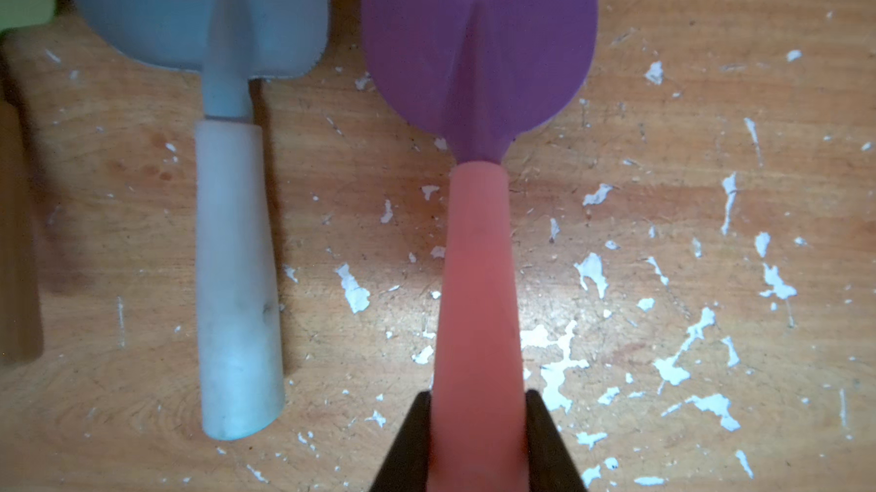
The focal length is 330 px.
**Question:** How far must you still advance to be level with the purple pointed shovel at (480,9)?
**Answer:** 60 mm

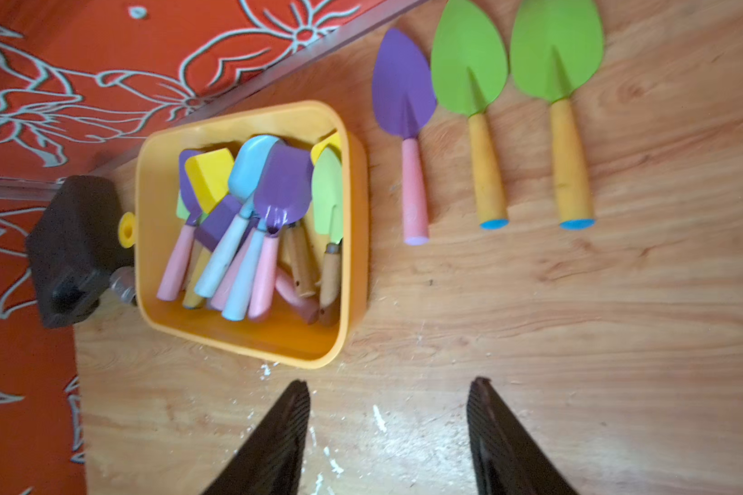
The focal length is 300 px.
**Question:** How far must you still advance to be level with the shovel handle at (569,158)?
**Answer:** 179 mm

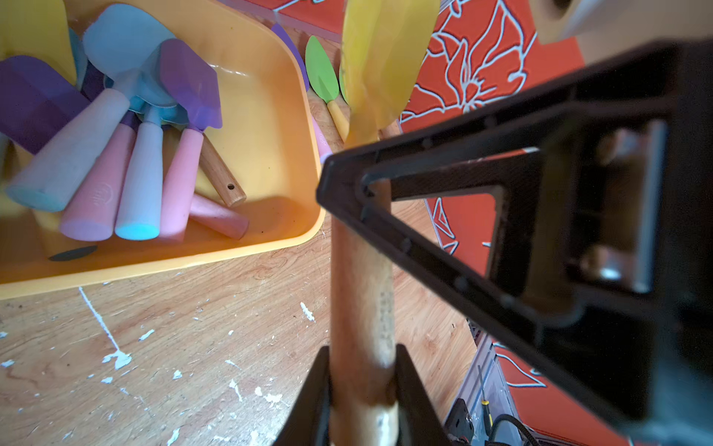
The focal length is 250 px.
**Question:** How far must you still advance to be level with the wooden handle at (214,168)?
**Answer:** 191 mm

